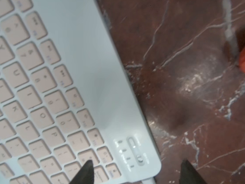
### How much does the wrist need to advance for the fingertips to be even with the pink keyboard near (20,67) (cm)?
3 centimeters.

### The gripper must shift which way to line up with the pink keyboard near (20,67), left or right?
Left.

